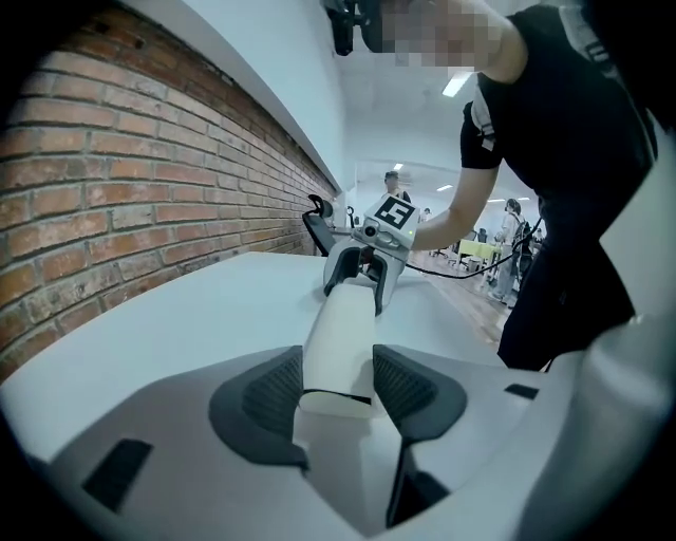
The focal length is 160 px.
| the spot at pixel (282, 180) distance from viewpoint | 892 mm |
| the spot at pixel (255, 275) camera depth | 351 mm |
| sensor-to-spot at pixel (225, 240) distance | 536 mm |
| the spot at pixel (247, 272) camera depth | 367 mm |
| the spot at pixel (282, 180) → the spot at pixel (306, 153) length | 414 mm |
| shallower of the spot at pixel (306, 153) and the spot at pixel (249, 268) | The spot at pixel (249, 268) |
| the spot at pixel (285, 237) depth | 1054 mm |
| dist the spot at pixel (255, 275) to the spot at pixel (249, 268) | 62 mm |
